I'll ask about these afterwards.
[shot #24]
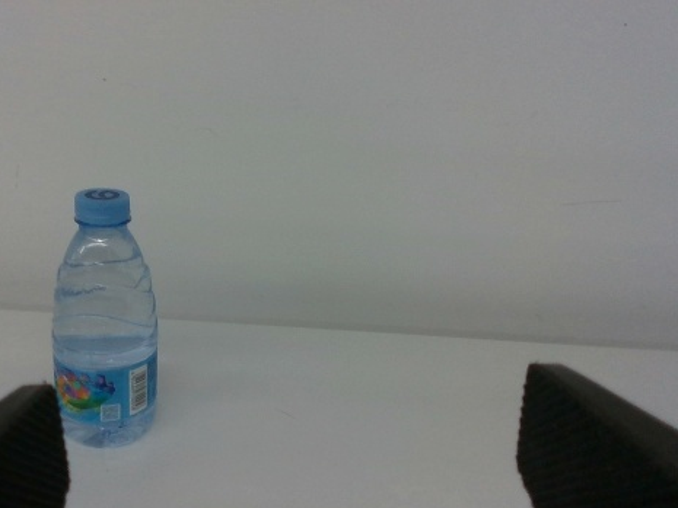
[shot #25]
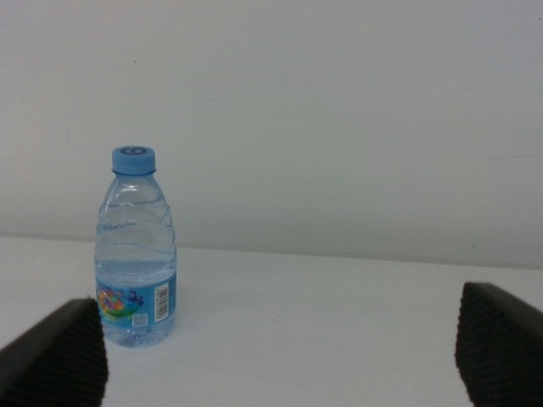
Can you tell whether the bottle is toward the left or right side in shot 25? Left.
